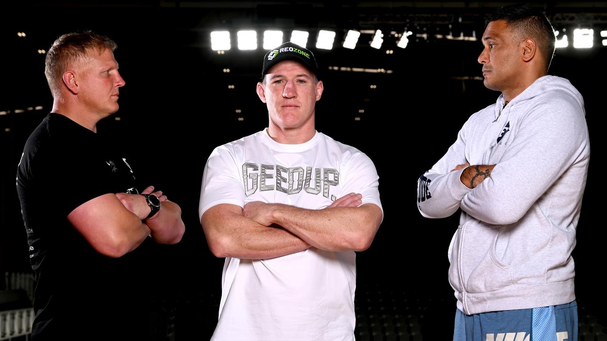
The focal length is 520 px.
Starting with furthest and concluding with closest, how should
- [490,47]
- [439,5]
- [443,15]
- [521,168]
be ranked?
[439,5]
[443,15]
[490,47]
[521,168]

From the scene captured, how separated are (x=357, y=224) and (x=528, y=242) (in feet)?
2.04

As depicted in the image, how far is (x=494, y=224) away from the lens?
1.99m

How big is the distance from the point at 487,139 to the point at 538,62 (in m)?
0.37

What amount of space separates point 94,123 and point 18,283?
1443cm

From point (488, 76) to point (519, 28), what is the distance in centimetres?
23

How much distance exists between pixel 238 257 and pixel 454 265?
2.85ft

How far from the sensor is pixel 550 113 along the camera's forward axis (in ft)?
6.28

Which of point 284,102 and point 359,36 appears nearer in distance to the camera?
point 284,102

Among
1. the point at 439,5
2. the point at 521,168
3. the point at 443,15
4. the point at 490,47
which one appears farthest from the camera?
the point at 439,5

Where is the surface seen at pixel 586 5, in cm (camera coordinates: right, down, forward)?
(536, -312, 992)

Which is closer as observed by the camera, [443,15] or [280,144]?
[280,144]

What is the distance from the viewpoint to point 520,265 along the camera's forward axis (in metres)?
1.86

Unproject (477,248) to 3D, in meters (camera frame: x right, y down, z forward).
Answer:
(0.67, 0.30, 2.01)

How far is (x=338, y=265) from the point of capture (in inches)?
84.9

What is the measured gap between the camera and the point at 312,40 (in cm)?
901

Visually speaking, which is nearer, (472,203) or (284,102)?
(472,203)

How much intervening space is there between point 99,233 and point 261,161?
2.34 feet

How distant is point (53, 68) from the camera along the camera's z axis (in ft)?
7.25

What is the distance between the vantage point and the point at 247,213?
83.6 inches

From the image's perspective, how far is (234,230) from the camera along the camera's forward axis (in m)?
2.05

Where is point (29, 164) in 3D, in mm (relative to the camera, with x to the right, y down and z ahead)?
(-1038, -22, 1981)

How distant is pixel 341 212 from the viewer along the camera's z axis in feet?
6.77
